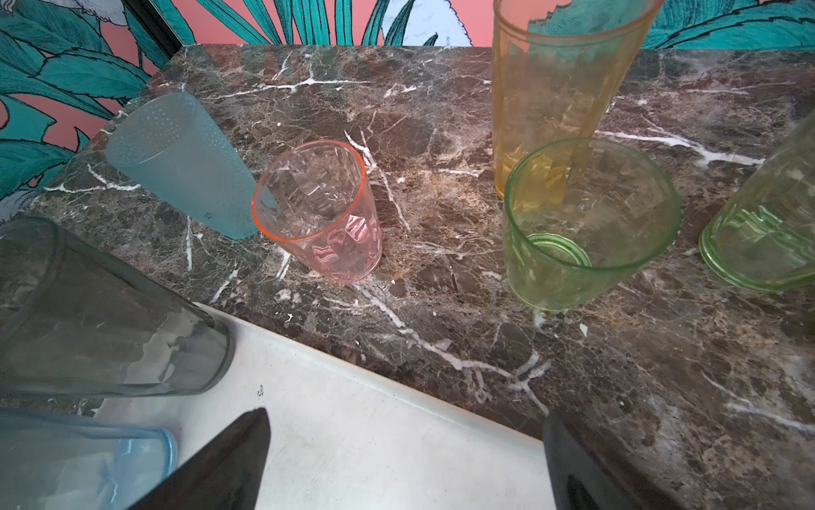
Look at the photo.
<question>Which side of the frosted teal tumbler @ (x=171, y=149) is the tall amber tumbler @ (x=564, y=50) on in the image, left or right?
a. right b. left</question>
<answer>a.</answer>
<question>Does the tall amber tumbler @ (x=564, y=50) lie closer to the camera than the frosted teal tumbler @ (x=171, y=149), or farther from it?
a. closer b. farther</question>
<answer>a.</answer>
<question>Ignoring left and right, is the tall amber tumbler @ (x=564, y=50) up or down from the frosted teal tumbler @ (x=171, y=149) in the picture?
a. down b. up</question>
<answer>b.</answer>
